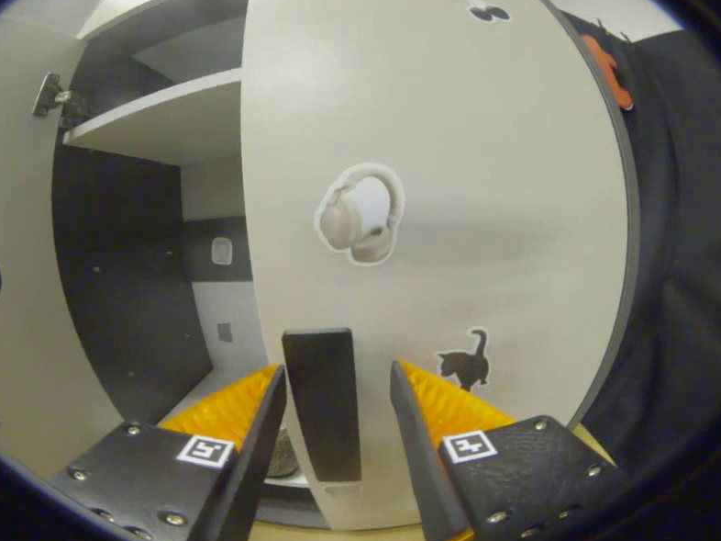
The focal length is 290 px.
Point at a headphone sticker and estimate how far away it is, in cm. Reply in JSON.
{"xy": [356, 230], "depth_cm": 15.2}
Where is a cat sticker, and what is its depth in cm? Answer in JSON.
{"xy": [466, 365], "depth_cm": 15.8}
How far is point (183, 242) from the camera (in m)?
0.467
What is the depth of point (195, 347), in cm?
46.5
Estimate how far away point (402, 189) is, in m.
0.148
